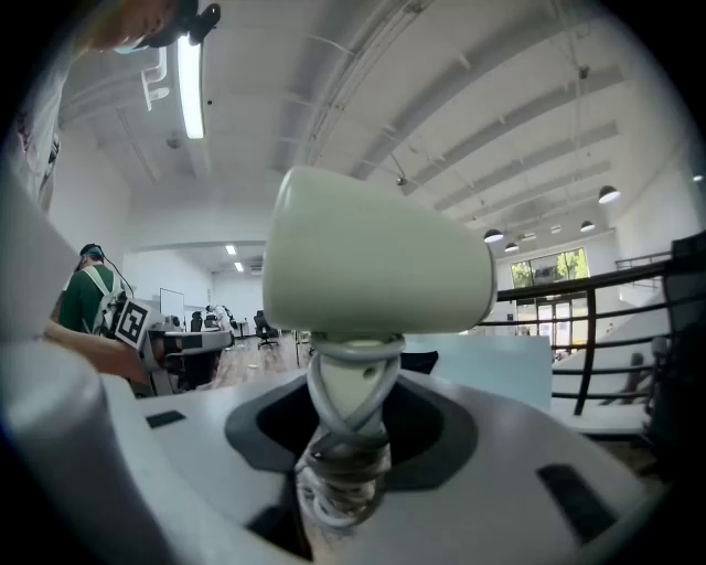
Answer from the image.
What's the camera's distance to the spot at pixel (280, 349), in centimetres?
426.5
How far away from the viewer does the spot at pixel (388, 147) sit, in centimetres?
244.2
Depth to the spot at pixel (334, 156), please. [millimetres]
2622
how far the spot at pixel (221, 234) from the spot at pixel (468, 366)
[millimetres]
3058
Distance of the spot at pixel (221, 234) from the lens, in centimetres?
202.0
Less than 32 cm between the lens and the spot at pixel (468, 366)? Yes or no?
No.
